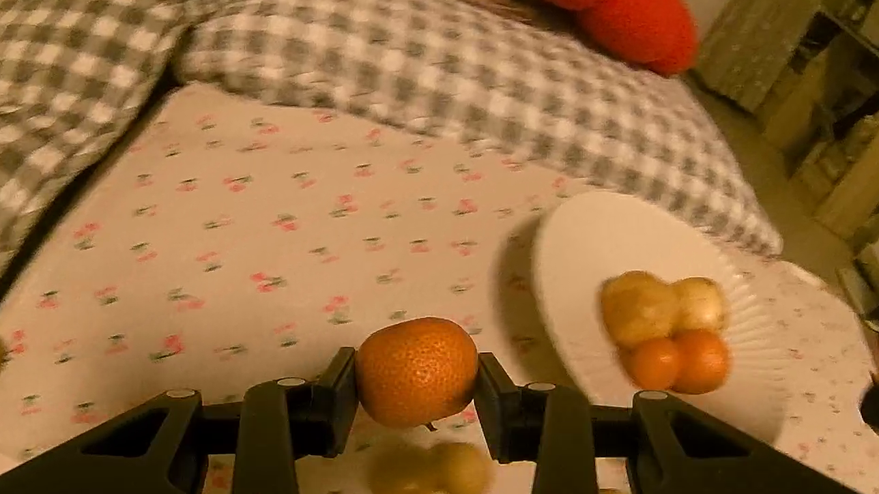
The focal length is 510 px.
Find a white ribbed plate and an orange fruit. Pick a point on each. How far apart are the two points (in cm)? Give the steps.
White ribbed plate: at (599, 235), depth ~ 33.5 cm
Orange fruit: at (413, 368), depth ~ 12.9 cm
Difference across the image ~ 13.3 cm
Depth difference = 33.5 - 12.9 = 20.6 cm
Straight-line distance = sqrt(difference across the image**2 + depth difference**2) = sqrt(13.3**2 + 20.6**2) = 24.5 cm
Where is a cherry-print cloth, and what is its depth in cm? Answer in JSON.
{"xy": [250, 238], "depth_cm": 29.0}
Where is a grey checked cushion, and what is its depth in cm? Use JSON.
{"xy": [322, 32], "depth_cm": 35.8}
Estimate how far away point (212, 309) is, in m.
0.25
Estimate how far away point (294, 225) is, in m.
0.31
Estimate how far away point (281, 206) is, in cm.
31.2
